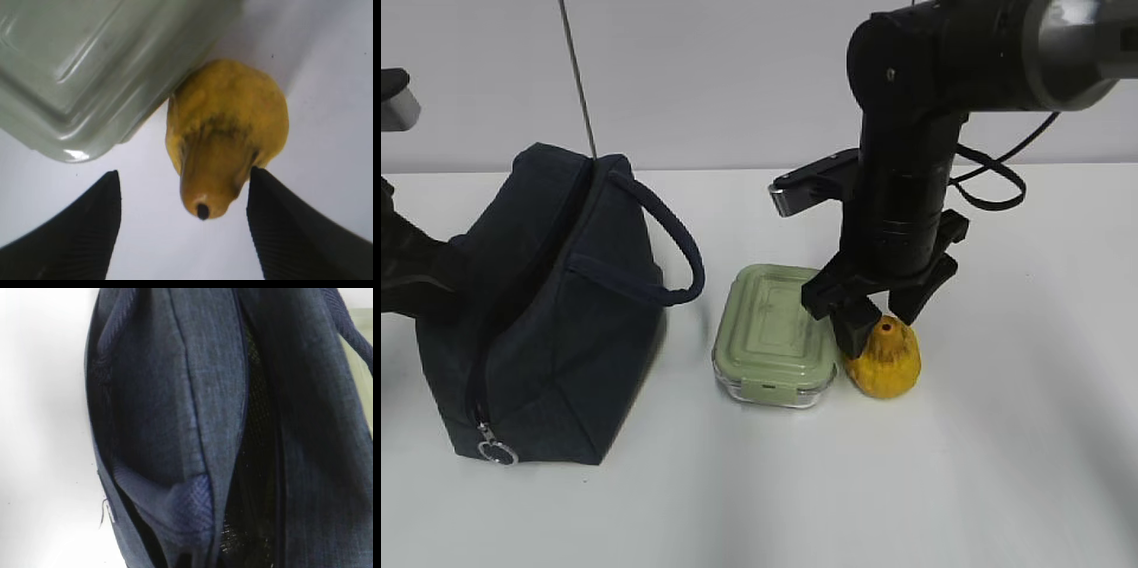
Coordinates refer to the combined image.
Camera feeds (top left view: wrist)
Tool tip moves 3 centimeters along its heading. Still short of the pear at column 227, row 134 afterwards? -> No.
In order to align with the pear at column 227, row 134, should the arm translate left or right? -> right
